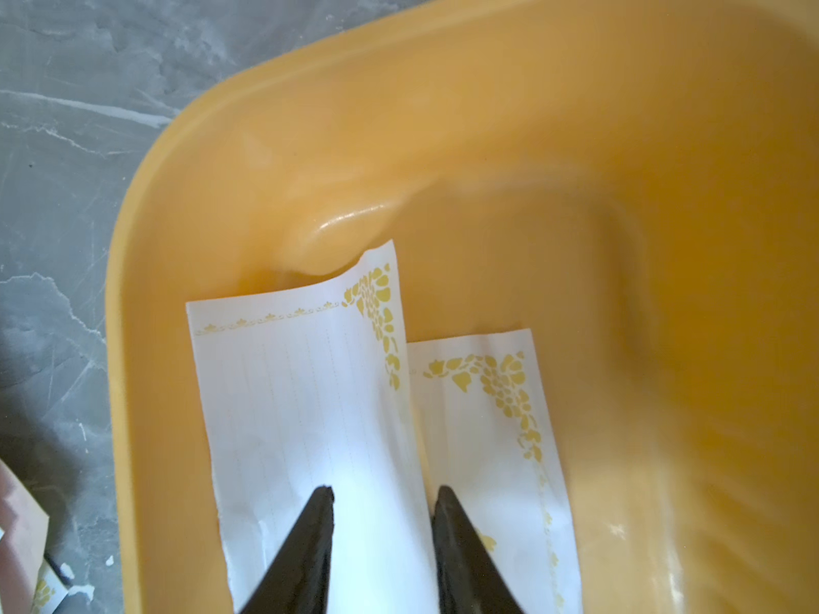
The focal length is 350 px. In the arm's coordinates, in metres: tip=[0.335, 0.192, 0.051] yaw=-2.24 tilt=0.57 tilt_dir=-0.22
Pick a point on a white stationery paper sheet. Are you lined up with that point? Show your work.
White stationery paper sheet: at (300, 356)
Going straight down, the gripper lands at: (399, 464)
Gap right in the picture ≈ -0.038 m
Gap up in the picture ≈ 0.035 m
Picture right, in the arm's axes = (cos(yaw), sin(yaw)) = (cos(-2.24), sin(-2.24)) = (-0.620, -0.784)
Picture up, in the arm's axes = (-sin(yaw), cos(yaw)) = (0.784, -0.620)
Move = gap right × picture right + gap up × picture up = -0.038 × (-0.620, -0.784) + 0.035 × (0.784, -0.620) = (0.051, 0.008) m
Target = tip + move = (0.335, 0.192) + (0.051, 0.008) = (0.386, 0.200) m
Length of the move = √(0.051² + 0.008²) = 0.052 m
Lined up (within 0.02 m)? 0.052 ≥ 0.02, so no
